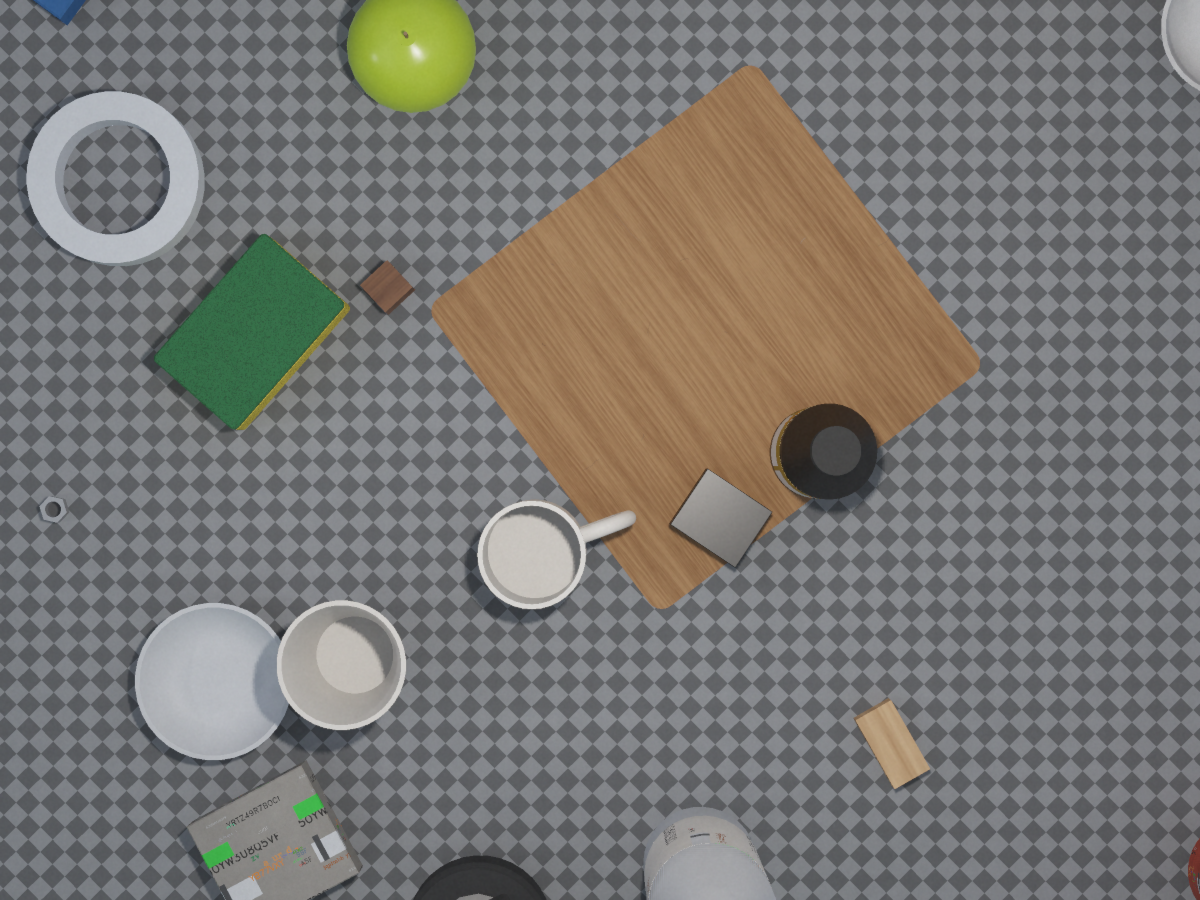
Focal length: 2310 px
* **the bowl located at (211, 681) camera distance:** 1.54m
* **the cup located at (341, 665) camera distance:** 1.54m
* **the cube located at (387, 287) camera distance:** 1.52m
